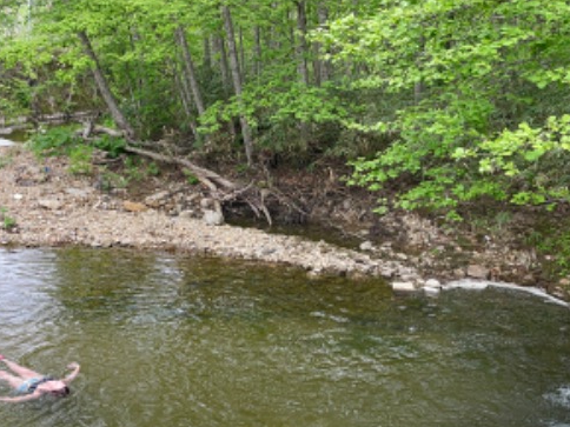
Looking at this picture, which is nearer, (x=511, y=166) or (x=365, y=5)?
(x=511, y=166)

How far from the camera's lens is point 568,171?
994 cm

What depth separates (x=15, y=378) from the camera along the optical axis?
666 cm

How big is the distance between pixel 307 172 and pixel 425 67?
835 cm

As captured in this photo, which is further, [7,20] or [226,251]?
[7,20]

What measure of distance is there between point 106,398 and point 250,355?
199 centimetres

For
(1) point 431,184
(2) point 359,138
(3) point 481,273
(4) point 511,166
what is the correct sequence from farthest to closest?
(2) point 359,138 > (3) point 481,273 > (1) point 431,184 > (4) point 511,166

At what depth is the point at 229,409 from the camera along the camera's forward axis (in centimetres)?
646

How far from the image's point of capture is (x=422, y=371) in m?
7.50

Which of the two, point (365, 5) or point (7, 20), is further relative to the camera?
point (7, 20)

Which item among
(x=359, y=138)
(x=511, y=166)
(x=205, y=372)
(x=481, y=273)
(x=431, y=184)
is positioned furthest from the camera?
(x=359, y=138)

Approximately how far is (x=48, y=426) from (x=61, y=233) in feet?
22.9

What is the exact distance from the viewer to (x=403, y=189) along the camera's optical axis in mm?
13539

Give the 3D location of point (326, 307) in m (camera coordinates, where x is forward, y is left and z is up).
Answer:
(9.38, -0.67, -1.54)

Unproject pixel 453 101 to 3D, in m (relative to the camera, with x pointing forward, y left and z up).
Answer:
(8.21, -2.34, 1.55)

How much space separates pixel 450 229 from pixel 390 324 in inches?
175

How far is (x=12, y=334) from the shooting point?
312 inches

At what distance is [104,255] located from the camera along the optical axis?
11.5m

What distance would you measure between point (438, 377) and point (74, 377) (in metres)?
4.56

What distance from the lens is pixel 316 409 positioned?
6.54 meters

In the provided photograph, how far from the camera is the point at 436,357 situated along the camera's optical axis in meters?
7.90

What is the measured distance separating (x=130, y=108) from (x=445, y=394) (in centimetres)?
1471

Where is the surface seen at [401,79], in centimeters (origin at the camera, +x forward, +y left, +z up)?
(686, -134, 156)
